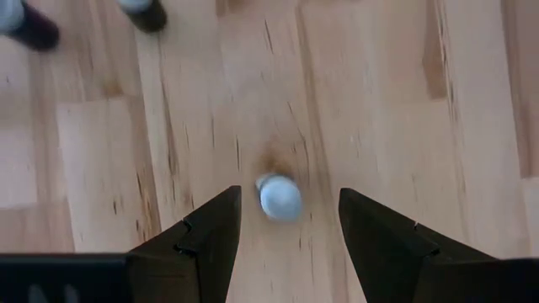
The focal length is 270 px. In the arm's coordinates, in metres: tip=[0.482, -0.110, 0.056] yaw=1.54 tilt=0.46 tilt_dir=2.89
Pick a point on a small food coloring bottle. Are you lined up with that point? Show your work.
Small food coloring bottle: at (280, 198)
Where the gripper would land: (295, 200)
Gap right in the image ≈ -0.006 m
Gap up in the image ≈ 0.001 m
Image right, in the arm's axes = (cos(yaw), sin(yaw)) = (cos(1.54), sin(1.54)) = (0.031, 1.000)
Image up, in the arm's axes = (-sin(yaw), cos(yaw)) = (-1.000, 0.031)
Move = gap right × image right + gap up × image up = -0.006 × (0.031, 1.000) + 0.001 × (-1.000, 0.031) = (-0.001, -0.006) m
New position = tip + move = (0.482, -0.110) + (-0.001, -0.006) = (0.481, -0.116) m
Distance to move = √((-0.001)² + (-0.006)²) = 0.006 m
Lined up (within 0.02 m)? 0.006 < 0.02, so yes
